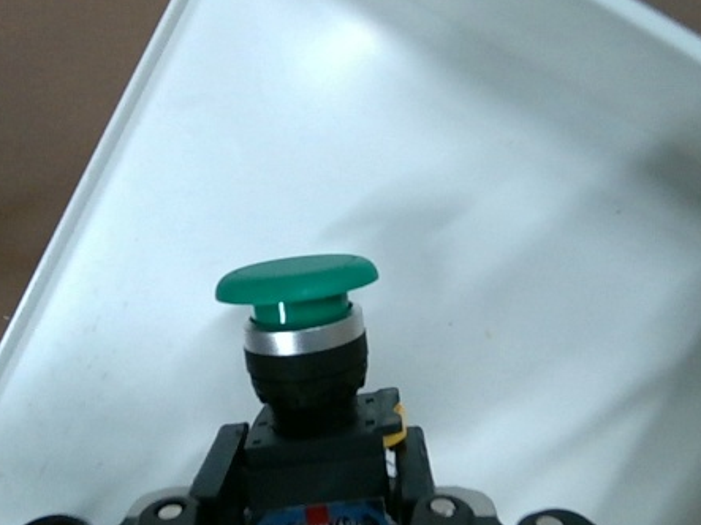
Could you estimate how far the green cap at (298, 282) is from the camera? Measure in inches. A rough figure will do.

6 in

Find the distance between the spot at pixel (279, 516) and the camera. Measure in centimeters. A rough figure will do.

14 cm

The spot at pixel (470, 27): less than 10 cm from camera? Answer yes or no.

no

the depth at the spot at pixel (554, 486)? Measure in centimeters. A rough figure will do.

26 cm

